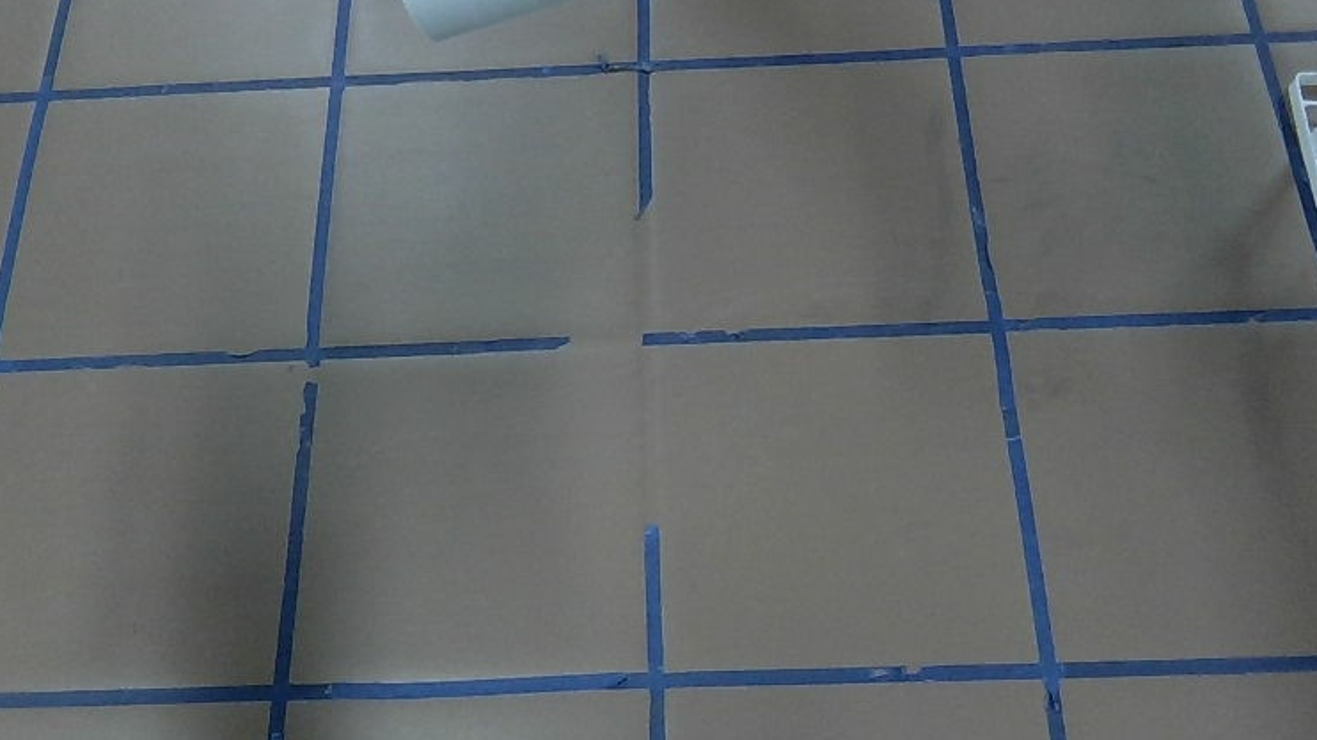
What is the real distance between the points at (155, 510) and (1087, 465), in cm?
63.5
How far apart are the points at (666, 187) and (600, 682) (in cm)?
37.0
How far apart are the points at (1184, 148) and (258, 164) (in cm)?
70.4
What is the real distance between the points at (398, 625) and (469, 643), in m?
0.05
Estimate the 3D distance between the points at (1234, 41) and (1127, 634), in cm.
47.9
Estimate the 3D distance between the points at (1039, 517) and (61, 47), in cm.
85.3
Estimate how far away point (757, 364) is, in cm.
87.0
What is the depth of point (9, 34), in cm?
103.5
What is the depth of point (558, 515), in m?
0.83
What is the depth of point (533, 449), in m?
0.86
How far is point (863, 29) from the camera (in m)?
0.98
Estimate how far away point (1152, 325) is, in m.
0.86
